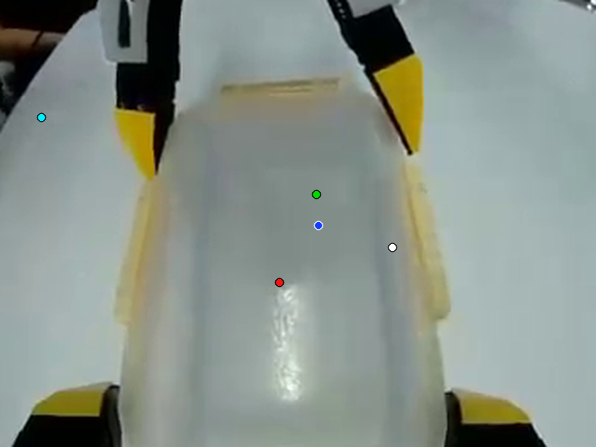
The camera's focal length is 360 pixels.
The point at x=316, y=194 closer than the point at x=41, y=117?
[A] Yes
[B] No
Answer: A
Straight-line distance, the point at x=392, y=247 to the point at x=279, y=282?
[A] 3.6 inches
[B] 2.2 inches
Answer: B
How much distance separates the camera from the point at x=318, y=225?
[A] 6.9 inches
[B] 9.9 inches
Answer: A
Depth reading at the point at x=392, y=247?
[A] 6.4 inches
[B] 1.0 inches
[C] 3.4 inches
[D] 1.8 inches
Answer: A
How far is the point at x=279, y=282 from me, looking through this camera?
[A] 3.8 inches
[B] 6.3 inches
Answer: B
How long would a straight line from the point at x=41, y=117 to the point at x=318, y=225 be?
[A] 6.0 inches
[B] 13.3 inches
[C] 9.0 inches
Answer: B
